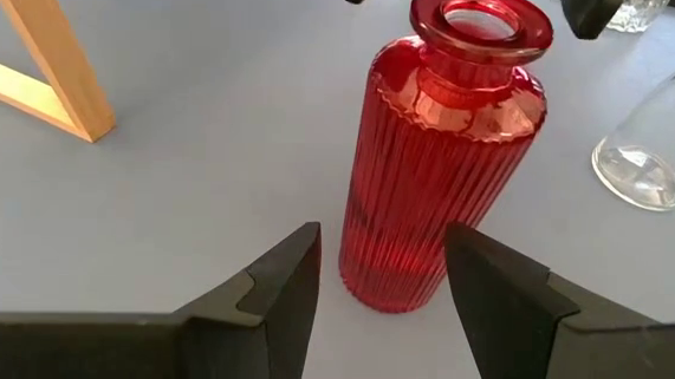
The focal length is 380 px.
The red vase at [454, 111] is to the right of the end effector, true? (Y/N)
Y
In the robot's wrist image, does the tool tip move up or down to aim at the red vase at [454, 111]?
up
